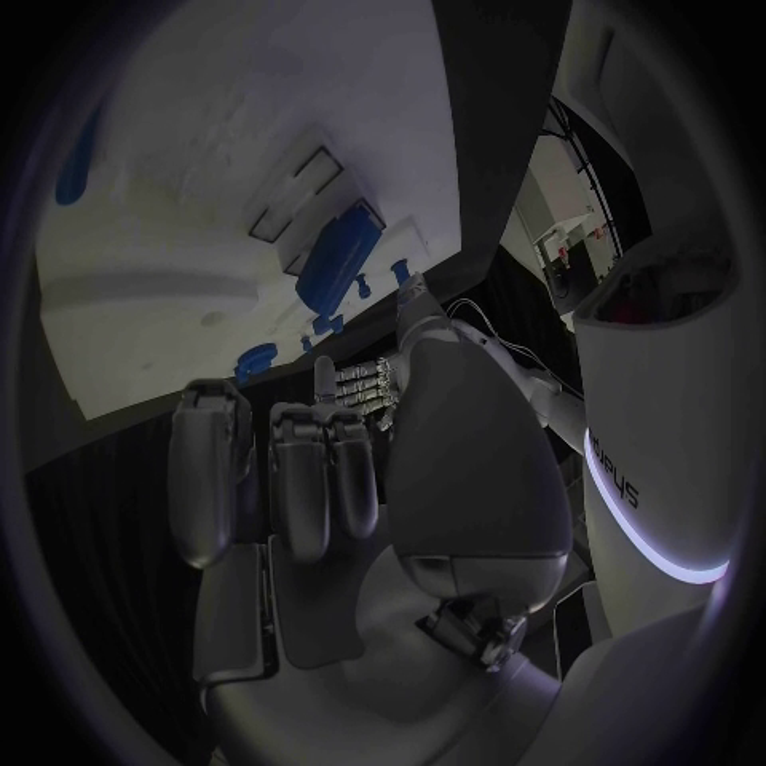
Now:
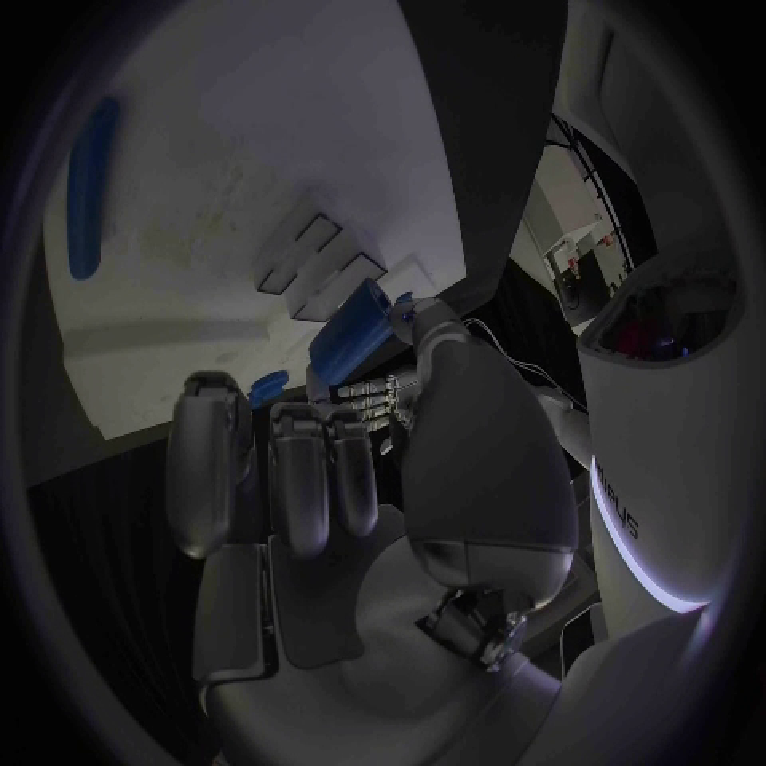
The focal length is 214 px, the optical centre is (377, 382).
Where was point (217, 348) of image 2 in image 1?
[203, 305]
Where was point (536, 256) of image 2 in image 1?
[527, 243]
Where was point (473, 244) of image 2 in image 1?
[470, 215]
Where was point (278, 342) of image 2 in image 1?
[267, 306]
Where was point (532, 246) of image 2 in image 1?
[523, 233]
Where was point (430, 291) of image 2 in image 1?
[424, 261]
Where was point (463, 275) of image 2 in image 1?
[458, 248]
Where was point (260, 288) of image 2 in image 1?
[252, 232]
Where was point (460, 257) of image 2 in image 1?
[456, 228]
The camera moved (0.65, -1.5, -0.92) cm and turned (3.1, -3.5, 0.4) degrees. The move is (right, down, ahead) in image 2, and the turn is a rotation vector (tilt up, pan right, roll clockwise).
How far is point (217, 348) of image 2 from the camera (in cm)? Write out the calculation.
In image 1: (203, 305)
Lens distortion: too large to triangulate
Depth by eye: about 13.1 cm
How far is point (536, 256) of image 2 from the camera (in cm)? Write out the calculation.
In image 1: (527, 243)
Lens distortion: too large to triangulate
Depth by eye: about 101.5 cm
